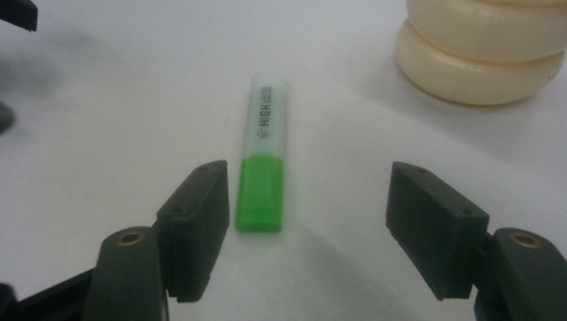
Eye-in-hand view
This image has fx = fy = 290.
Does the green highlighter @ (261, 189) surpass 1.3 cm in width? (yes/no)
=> yes
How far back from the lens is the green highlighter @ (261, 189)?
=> I'd say 0.156 m.
